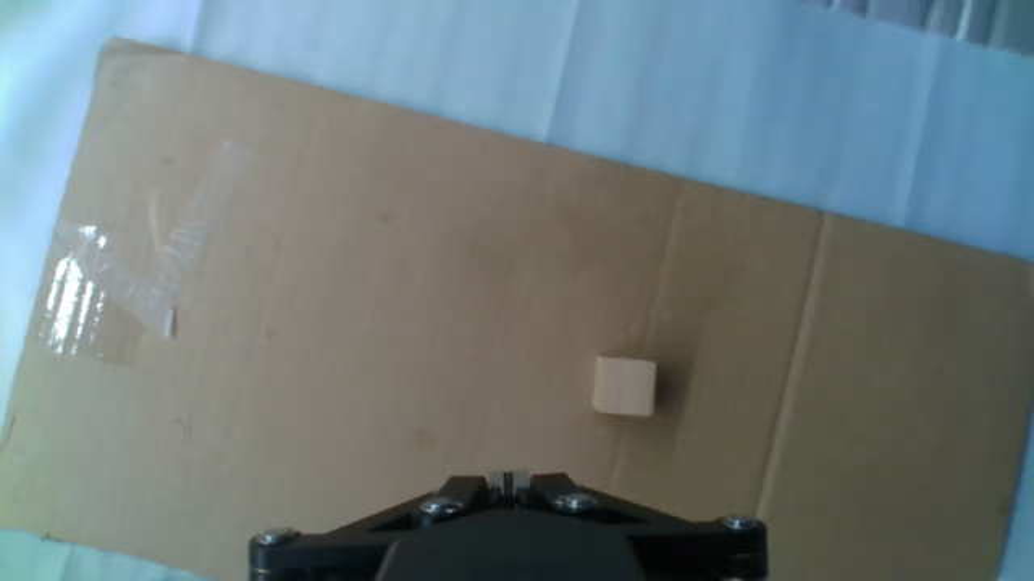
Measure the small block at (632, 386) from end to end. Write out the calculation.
Real size ≈ 3.2 cm
Edge pixels: (596, 384), (654, 388)
Size in pixels = √((654 - 596)² + (388 - 384)²) = 58 px
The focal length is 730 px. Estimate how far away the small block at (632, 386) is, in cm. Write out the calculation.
Depth = focal length × real size / size in pixels = 730 × 3.2 / 58 = 40.3 cm
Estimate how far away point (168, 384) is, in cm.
42.5
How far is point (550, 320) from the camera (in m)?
0.43
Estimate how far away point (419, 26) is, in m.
0.44
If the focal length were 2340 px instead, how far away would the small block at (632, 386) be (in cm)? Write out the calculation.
Depth = focal length × real size / size in pixels = 2340 × 3.2 / 58 = 129.1 cm
